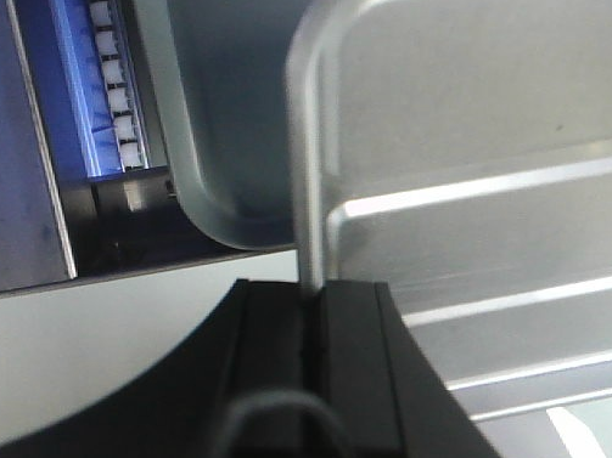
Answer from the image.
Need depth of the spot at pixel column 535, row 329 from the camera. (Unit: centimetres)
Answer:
16.1
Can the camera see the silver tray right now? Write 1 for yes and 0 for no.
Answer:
1
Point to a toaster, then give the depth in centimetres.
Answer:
no toaster in this image
